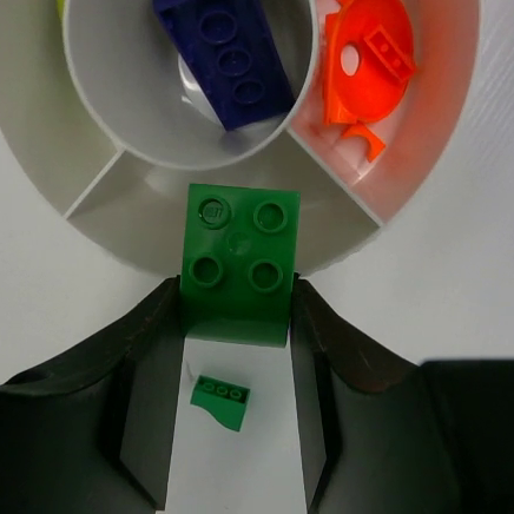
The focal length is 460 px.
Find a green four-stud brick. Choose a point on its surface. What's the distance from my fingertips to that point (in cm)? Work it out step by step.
Where the fingertips would meet: at (236, 289), depth ≈ 14.9 cm
Green four-stud brick: at (239, 252), depth ≈ 12.9 cm
Ahead = object depth - fingertip depth = 12.9 - 14.9 = -2.0 cm
Right of the fingertips ≈ 0.2 cm
Down from the fingertips ≈ -1.3 cm
Straight-line distance = √(ahead² + right² + down²) = √((-2.0)² + 0.2² + (-1.3)²) = 2.4 cm
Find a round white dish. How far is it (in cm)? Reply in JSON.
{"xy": [30, 172], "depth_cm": 15.2}
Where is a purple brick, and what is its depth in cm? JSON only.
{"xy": [226, 57], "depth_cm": 16.3}
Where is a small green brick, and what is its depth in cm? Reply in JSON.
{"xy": [221, 400], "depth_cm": 25.8}
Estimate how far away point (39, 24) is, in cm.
16.3
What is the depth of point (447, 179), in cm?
22.3
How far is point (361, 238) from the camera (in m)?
0.143
